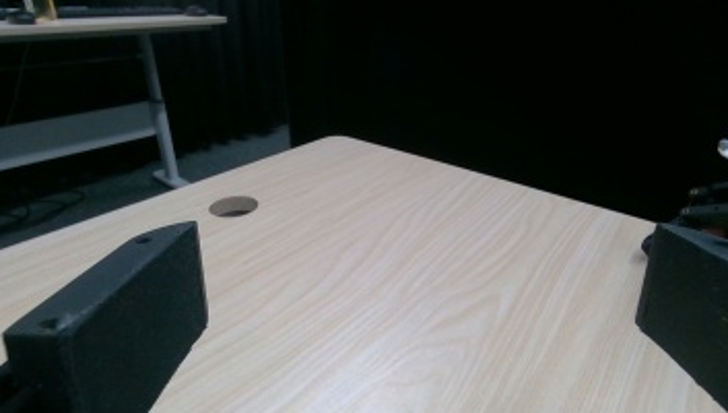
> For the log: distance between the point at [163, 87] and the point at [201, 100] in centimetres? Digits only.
20.8
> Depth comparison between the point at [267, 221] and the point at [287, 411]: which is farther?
point at [267, 221]
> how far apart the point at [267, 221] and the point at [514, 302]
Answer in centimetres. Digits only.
24.4
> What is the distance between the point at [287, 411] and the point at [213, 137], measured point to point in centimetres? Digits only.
248.8
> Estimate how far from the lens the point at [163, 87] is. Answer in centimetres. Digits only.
225.2
